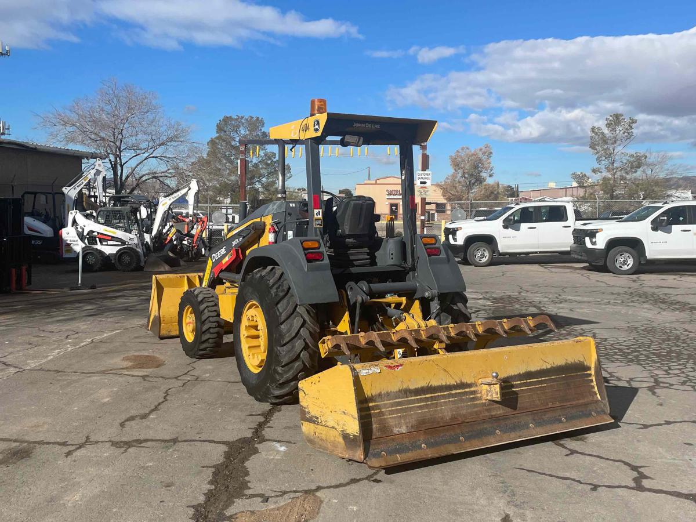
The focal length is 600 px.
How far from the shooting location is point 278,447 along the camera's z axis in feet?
13.9

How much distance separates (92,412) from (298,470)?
2139 millimetres

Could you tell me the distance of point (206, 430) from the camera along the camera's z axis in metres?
4.56

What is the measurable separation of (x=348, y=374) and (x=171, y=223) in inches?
765

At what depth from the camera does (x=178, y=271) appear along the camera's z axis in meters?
17.6

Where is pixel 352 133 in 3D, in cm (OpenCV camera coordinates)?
(4, -111, 517)

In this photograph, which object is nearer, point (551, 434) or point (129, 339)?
point (551, 434)

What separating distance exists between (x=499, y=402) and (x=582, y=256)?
13073 millimetres

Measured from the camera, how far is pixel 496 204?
3503cm

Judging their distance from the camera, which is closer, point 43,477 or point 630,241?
point 43,477

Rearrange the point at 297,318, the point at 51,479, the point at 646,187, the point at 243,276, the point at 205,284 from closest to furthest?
1. the point at 51,479
2. the point at 297,318
3. the point at 243,276
4. the point at 205,284
5. the point at 646,187

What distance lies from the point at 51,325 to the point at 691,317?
9.85 metres

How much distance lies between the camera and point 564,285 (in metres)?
13.3

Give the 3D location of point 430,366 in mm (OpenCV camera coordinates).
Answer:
(557, 713, 4020)

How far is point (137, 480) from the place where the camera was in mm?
3695

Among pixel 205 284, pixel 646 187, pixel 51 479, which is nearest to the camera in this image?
pixel 51 479

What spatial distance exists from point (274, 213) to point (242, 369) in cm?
165

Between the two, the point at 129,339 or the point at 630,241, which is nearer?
the point at 129,339

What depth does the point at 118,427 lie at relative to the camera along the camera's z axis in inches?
183

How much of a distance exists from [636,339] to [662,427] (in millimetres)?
3383

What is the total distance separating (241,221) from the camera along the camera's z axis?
683 centimetres

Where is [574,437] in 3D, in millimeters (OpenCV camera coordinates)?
(1669, 1297, 4398)

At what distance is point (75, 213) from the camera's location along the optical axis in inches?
738
